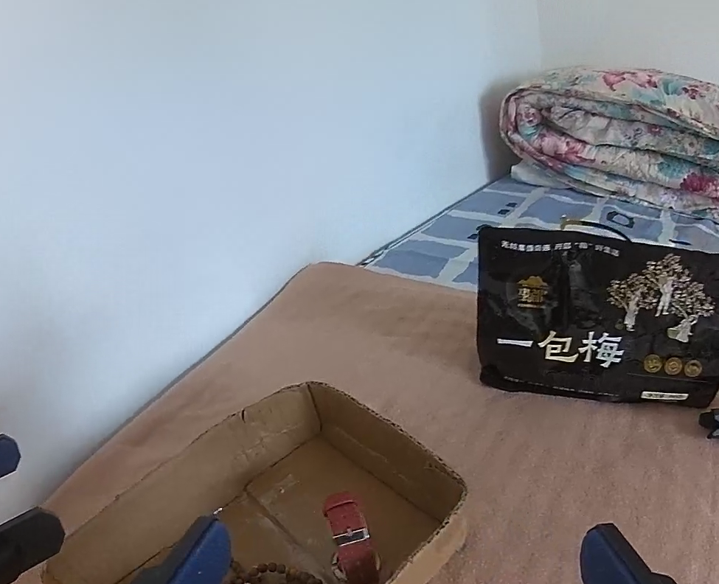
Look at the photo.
Between the spot at column 63, row 416 and the spot at column 506, row 546, the one that comes first in depth is the spot at column 506, row 546.
In this image, the spot at column 425, row 59 is behind the spot at column 301, row 116 by roughly 20.6 cm.
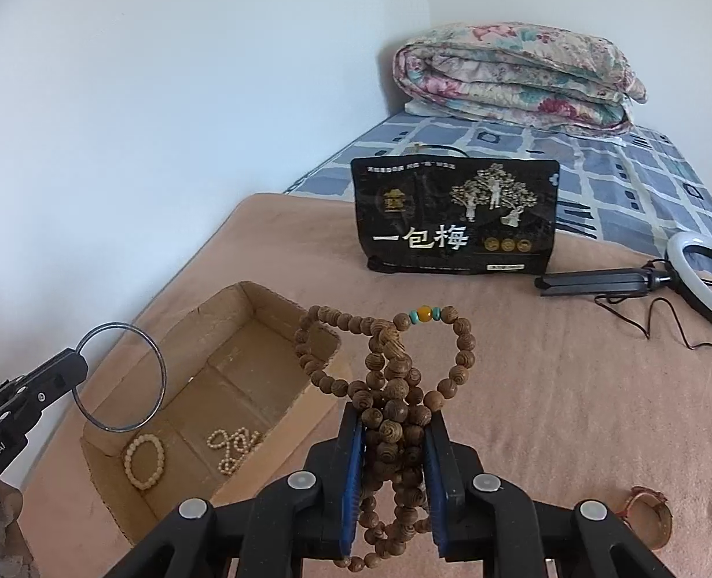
Between the spot at column 115, row 245 and the spot at column 664, row 466, the one that comes first in depth is the spot at column 664, row 466.
In this image, the spot at column 452, row 122 is behind the spot at column 338, row 35 by roughly 19.8 cm.
